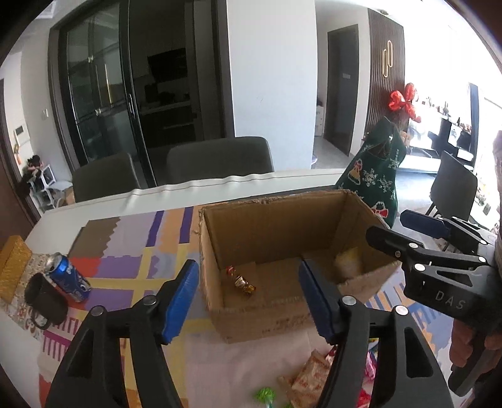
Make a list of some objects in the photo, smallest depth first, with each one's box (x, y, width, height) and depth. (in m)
- gold wrapped candy: [226, 266, 30, 29]; 0.303 m
- brown cardboard box: [200, 190, 199, 153]; 0.304 m
- green christmas gift bag: [335, 117, 71, 110]; 0.323 m
- dark gray chair: [166, 137, 108, 47]; 0.626 m
- dark gray chair: [72, 152, 68, 50]; 0.649 m

